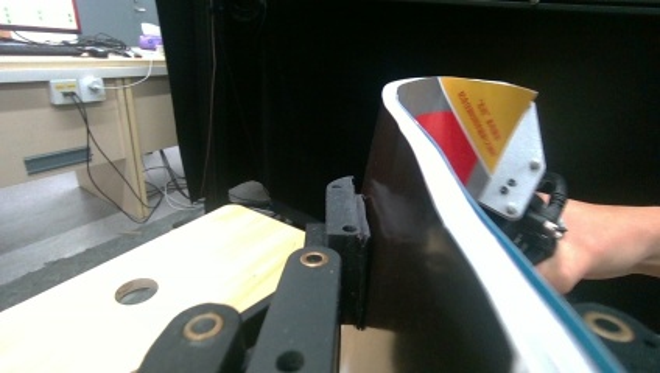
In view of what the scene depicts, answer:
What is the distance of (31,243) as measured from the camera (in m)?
1.398

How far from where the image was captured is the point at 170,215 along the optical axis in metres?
1.716

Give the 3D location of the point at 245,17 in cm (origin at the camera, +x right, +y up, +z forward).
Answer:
(-34.5, 67.8, 134.8)

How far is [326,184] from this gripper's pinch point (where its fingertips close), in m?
1.364

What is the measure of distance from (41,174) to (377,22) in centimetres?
132.9

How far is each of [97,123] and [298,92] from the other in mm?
820

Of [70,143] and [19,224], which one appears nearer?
[70,143]

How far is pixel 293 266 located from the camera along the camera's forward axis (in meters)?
0.072

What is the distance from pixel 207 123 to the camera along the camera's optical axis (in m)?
1.416

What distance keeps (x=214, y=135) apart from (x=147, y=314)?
1.153 m

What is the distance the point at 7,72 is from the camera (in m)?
1.071

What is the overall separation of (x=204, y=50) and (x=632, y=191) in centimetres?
144.0

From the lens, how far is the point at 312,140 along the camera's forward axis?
4.742 ft

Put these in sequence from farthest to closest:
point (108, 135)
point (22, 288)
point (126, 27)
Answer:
point (126, 27), point (108, 135), point (22, 288)

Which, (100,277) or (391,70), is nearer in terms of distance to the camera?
(100,277)

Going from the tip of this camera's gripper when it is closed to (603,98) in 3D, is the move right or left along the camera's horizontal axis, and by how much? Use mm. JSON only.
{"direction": "right", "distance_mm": 653}

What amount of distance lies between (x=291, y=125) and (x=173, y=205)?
82.8 cm

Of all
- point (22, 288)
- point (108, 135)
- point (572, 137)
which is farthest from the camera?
point (108, 135)

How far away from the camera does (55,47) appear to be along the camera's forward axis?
53.64 inches

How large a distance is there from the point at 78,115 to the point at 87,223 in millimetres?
558

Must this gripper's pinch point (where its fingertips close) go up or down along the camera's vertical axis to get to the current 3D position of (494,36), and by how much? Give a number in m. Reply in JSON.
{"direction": "up", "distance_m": 0.411}

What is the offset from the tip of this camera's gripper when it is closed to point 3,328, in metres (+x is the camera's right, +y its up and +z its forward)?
(-0.361, -0.146, 0.249)

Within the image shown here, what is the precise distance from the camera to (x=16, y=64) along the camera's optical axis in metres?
1.114

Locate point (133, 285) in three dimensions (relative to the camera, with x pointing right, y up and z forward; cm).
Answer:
(-25.9, -12.9, 43.7)

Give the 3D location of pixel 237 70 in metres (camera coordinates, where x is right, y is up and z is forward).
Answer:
(-0.394, 0.487, 1.415)

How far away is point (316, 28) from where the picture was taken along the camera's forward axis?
123.7 centimetres

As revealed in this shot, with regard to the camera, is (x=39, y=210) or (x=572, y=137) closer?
(x=572, y=137)
